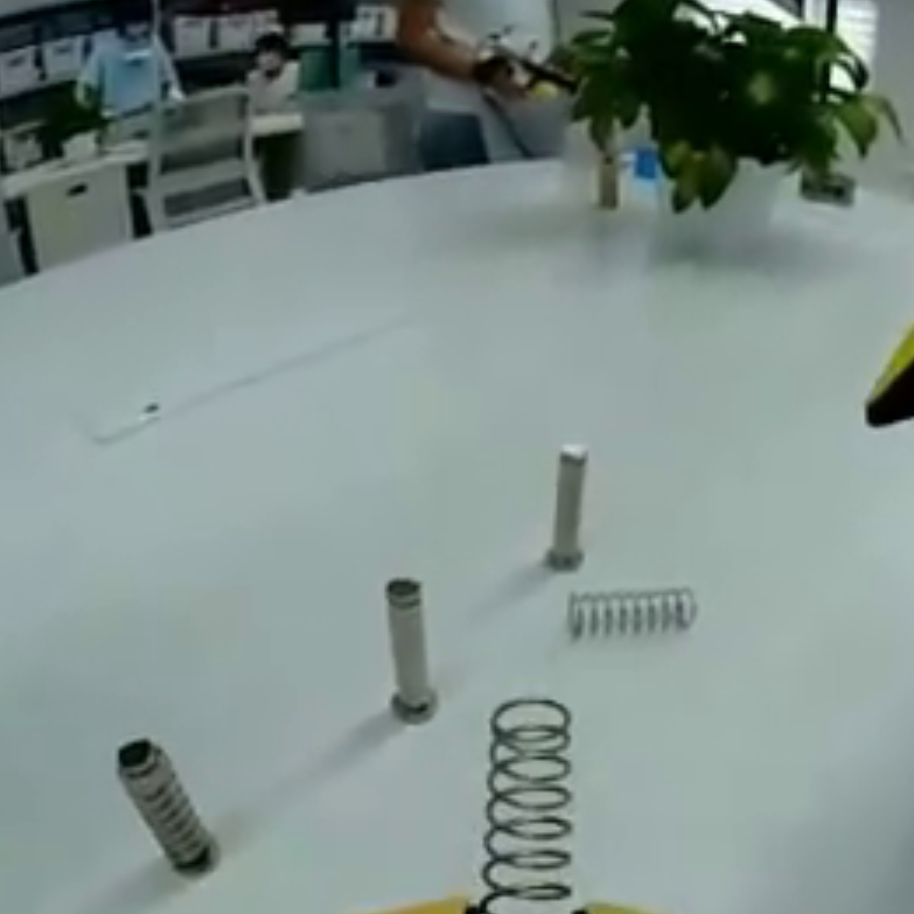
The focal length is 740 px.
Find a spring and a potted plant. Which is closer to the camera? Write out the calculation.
Spring: pixel (621, 607), depth ≈ 31.3 cm
Potted plant: pixel (754, 99), depth ≈ 63.5 cm
Comparison: 31.3 < 63.5
Closer: spring
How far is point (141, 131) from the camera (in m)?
2.624
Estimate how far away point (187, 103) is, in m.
2.230
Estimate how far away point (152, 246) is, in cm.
84.4
